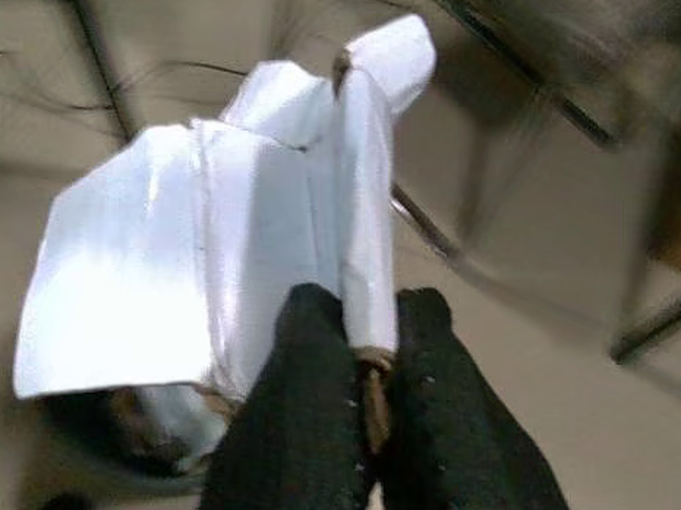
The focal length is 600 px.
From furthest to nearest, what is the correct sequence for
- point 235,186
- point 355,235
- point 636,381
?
1. point 636,381
2. point 235,186
3. point 355,235

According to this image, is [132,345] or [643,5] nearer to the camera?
[132,345]

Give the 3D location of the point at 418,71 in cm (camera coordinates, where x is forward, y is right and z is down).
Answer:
(13.4, 1.7, -4.1)

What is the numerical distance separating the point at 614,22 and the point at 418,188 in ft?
1.317

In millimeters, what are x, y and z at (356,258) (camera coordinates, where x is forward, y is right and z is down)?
(95, 3, 1)

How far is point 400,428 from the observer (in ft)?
0.222

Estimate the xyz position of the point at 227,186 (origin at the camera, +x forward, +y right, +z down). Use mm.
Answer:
(123, -23, -14)

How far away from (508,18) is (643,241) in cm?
48.0

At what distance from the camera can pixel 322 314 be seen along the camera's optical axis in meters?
0.090

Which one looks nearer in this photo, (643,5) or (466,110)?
(643,5)

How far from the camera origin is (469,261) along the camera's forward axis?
811 mm

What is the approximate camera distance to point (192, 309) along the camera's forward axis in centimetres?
11.0

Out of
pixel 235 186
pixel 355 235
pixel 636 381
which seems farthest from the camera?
pixel 636 381

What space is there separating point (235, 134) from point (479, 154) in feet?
2.626

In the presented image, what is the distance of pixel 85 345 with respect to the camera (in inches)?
4.33

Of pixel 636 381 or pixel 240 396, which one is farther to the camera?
pixel 636 381

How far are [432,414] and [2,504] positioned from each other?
720 millimetres

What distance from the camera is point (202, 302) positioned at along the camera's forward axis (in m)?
0.110

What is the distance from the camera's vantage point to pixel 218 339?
105mm

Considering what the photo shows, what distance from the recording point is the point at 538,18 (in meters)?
0.491

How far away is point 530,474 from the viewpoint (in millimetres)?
62

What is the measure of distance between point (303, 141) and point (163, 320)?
50 mm
